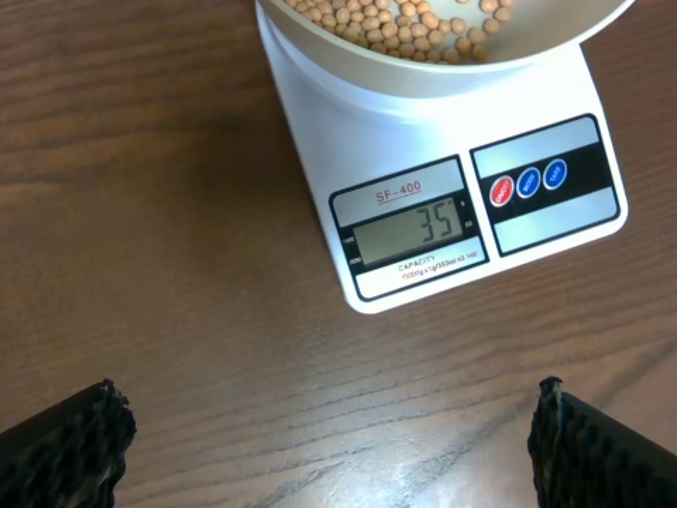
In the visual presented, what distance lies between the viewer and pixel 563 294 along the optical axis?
24.3 centimetres

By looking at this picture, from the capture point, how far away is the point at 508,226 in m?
0.23

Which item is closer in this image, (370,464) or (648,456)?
(648,456)

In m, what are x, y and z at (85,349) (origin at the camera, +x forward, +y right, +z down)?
(0.229, -0.128, 0.048)

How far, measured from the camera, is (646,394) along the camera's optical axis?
24.2cm

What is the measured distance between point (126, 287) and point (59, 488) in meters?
0.16

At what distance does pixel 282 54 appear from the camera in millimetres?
222

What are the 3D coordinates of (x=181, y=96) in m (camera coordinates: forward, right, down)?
(0.241, -0.083, -0.083)

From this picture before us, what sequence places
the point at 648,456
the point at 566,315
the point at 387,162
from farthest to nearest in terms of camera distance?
the point at 566,315, the point at 387,162, the point at 648,456

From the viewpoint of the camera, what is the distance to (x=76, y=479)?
84 millimetres

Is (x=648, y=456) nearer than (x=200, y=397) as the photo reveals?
Yes

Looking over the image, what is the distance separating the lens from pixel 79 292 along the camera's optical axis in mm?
231

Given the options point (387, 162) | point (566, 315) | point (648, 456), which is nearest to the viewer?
point (648, 456)

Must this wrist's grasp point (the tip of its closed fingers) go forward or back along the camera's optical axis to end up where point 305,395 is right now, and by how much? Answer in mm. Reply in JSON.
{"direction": "forward", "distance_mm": 137}

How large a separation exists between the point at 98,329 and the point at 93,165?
84 mm

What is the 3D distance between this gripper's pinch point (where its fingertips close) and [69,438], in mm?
49

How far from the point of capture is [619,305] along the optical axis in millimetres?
244

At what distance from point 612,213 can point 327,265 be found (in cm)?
14.6

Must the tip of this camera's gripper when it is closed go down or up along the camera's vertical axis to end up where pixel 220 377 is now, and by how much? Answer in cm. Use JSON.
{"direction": "down", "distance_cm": 2.9}

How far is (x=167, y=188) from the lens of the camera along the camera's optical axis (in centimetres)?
23.7

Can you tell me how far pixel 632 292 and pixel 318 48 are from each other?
20.8 cm

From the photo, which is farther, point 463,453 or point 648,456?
point 463,453

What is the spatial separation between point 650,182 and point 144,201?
0.893 feet

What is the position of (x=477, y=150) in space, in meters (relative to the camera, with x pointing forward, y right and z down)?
(0.224, 0.068, -0.051)

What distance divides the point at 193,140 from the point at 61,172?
70mm

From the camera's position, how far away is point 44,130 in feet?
0.78

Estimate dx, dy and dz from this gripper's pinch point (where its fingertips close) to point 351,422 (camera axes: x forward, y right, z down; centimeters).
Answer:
(13.8, 0.8, 5.2)
